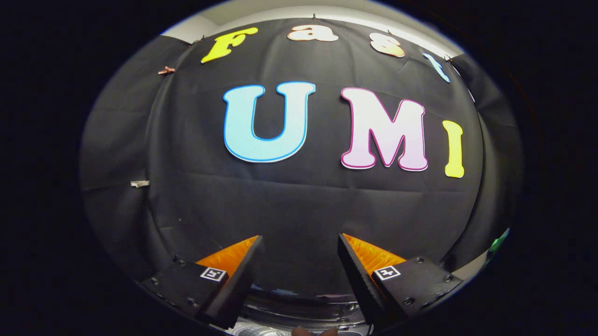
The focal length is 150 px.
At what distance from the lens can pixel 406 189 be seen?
0.440m

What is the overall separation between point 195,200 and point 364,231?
0.632 metres

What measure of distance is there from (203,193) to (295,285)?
57.4 cm

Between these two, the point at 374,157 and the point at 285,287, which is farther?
the point at 285,287

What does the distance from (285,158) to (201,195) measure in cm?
35.4

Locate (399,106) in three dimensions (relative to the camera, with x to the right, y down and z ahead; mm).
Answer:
(344, -280, 417)

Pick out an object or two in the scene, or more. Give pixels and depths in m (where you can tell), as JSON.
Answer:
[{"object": "small square marker tag", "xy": [213, 274], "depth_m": 0.058}, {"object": "small white clip", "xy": [139, 183]}, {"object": "green scrap", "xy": [498, 242]}, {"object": "washing machine", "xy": [299, 310]}]

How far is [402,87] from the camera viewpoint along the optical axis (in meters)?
0.405

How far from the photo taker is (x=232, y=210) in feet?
1.529

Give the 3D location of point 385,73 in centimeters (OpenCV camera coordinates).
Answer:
(32.4, -45.6, 40.4)

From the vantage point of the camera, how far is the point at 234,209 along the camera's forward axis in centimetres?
46.6

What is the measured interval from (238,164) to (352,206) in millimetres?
387

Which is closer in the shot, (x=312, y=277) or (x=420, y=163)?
(x=420, y=163)

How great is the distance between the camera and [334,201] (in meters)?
0.453

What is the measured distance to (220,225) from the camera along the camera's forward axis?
474 millimetres

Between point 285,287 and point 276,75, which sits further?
point 285,287

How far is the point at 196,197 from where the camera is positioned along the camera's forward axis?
0.470 metres

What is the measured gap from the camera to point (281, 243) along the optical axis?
470 millimetres
